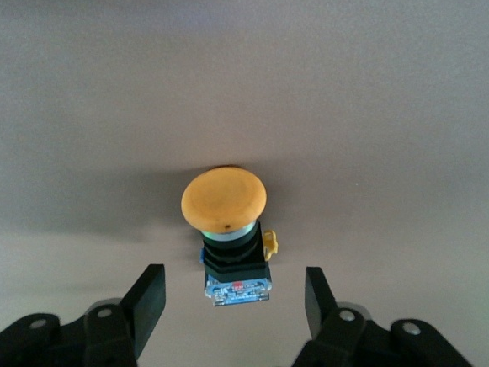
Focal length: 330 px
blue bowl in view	no
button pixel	(225, 202)
